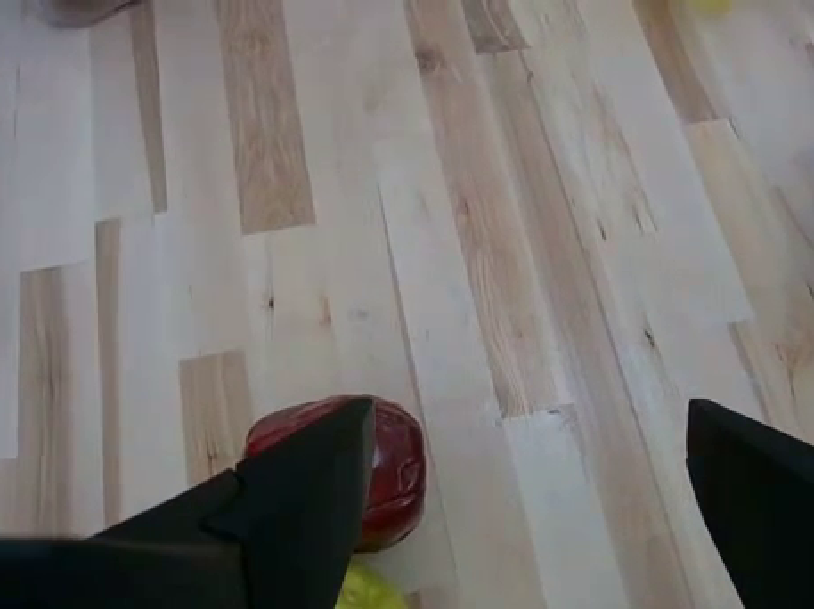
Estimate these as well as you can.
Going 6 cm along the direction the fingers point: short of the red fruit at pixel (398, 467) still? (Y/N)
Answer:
Y
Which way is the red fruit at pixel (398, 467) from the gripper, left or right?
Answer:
left
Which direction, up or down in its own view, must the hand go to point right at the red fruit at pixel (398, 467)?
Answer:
down
